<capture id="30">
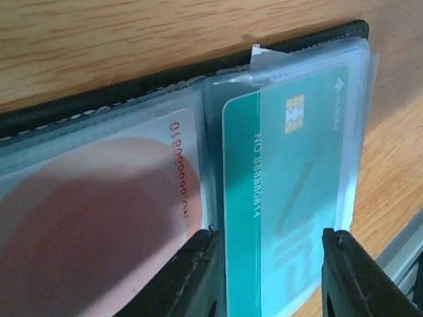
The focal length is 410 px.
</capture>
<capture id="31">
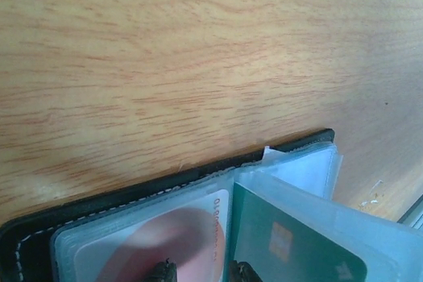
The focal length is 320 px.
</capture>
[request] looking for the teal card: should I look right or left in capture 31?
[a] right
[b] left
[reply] a
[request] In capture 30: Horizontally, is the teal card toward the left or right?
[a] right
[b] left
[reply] a
